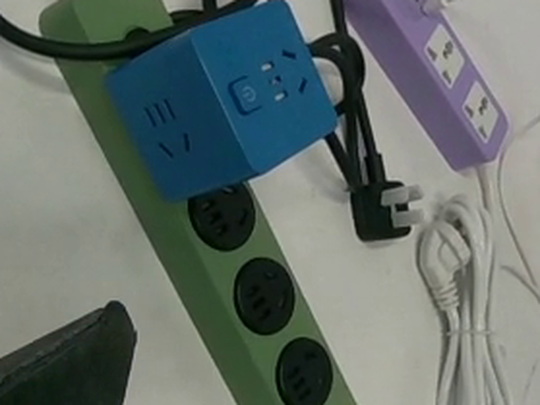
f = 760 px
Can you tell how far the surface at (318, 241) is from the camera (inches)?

About 17.0 inches.

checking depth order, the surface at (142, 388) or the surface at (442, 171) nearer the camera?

The surface at (142, 388).

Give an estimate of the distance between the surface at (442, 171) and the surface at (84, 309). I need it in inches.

About 11.3 inches.

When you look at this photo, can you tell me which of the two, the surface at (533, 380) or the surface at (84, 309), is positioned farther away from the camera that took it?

The surface at (533, 380).

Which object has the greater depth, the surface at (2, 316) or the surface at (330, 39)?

The surface at (330, 39).

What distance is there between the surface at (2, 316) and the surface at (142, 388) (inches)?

About 2.7 inches.

